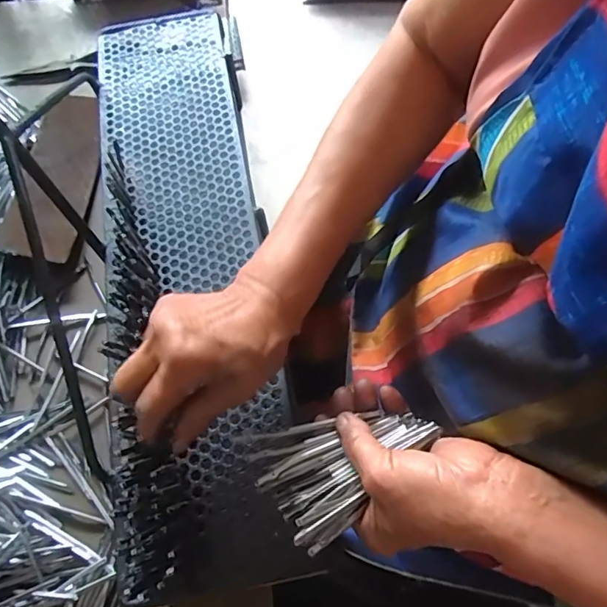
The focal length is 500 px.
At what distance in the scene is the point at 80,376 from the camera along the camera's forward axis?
499 mm

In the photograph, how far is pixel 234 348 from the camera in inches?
11.96

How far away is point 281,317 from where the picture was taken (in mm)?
326

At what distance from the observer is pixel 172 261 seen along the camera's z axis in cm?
46.1

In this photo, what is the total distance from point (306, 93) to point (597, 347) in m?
1.498

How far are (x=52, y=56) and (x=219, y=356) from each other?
61.7 cm

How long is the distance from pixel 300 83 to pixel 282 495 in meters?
1.453

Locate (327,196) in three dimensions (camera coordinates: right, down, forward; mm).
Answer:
(16, -72, 342)

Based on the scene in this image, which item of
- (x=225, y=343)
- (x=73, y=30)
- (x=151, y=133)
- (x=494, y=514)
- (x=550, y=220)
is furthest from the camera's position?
(x=73, y=30)

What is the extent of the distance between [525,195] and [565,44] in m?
0.063

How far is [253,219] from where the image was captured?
1.537 feet

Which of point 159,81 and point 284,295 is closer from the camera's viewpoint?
point 284,295

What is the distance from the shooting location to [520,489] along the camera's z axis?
0.905 ft

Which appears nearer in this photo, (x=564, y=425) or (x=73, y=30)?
(x=564, y=425)

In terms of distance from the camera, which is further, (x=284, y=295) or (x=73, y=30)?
(x=73, y=30)

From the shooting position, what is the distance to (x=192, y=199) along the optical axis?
1.605 ft

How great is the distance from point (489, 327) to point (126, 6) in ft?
2.487

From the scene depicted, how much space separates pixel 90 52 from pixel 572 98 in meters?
0.679

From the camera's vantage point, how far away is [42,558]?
425 millimetres

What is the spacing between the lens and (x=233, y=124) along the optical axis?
1.706 feet

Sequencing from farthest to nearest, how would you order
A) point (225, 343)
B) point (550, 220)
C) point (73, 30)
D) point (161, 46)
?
point (73, 30) → point (161, 46) → point (225, 343) → point (550, 220)

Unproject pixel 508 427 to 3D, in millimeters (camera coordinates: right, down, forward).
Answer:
(117, 71, 293)

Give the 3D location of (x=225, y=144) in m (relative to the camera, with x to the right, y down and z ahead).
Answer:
(-0.081, -0.163, 0.512)
